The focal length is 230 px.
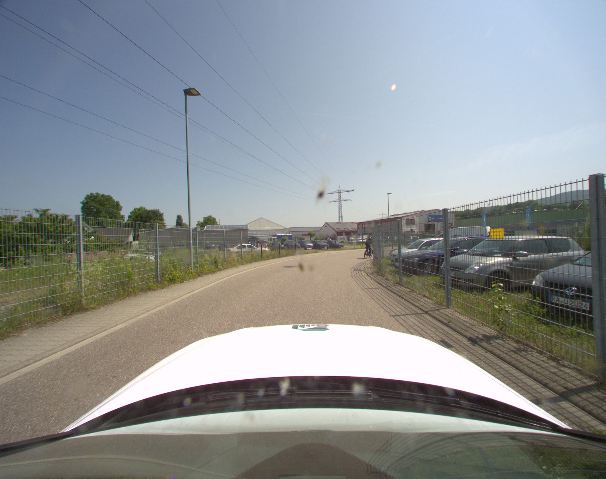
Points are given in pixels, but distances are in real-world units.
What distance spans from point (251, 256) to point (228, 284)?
304 inches

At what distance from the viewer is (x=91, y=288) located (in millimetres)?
4989

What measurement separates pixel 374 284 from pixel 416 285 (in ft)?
5.18

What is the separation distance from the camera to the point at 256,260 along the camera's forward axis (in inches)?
614

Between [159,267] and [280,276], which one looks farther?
[280,276]

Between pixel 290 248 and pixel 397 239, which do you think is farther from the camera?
pixel 290 248

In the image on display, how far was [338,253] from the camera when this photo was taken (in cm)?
2342

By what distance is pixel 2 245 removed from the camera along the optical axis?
428 inches

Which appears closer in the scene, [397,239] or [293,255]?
[397,239]

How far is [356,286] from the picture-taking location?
289 inches

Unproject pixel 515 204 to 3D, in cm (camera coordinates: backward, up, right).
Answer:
(-310, 45, 285)

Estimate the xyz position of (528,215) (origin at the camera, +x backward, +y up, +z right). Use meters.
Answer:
(-55.69, 5.47, 54.31)

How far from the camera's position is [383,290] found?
6.79 metres

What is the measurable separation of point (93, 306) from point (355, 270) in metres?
9.61

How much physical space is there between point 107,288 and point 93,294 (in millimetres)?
517

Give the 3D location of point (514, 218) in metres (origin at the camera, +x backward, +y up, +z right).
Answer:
(-74.53, 6.35, 67.93)

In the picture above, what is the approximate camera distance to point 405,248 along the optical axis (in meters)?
6.86

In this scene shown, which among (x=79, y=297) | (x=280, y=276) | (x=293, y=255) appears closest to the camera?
(x=79, y=297)

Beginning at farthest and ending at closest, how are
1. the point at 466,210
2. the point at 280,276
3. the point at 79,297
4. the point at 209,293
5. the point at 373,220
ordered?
the point at 373,220, the point at 280,276, the point at 209,293, the point at 79,297, the point at 466,210

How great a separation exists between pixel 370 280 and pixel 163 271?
286 inches

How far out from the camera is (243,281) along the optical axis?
847 cm

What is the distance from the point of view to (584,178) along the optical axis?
7.69ft

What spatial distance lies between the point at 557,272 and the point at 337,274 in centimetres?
742
